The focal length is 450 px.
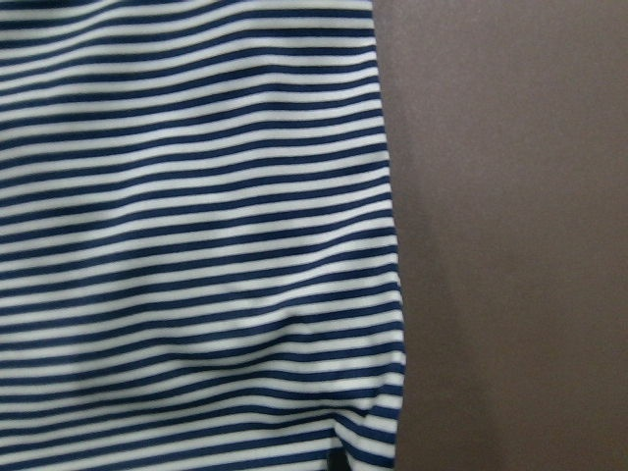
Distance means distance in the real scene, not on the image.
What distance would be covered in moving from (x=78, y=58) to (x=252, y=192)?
0.278ft

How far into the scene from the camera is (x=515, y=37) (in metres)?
0.18

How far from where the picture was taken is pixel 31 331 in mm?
164

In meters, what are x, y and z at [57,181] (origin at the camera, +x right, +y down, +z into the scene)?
(-0.100, -0.021, 0.176)

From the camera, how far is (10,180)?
0.574 feet

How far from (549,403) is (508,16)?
155mm

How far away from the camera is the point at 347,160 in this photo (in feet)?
0.58

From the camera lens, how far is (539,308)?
179mm

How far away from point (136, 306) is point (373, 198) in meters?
0.10

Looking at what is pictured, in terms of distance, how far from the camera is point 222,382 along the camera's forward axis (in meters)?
0.16

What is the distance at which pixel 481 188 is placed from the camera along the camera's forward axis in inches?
7.10

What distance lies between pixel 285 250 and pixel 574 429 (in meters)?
0.13

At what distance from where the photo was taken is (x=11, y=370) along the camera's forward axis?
0.529ft

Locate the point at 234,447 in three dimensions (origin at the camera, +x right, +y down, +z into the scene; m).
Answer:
(-0.029, 0.075, 0.160)

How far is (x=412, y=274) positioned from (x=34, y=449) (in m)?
0.15

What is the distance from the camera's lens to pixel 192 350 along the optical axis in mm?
162

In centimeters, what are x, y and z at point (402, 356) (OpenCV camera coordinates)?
(3.1, 4.3, 15.9)

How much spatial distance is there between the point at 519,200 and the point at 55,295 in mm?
182
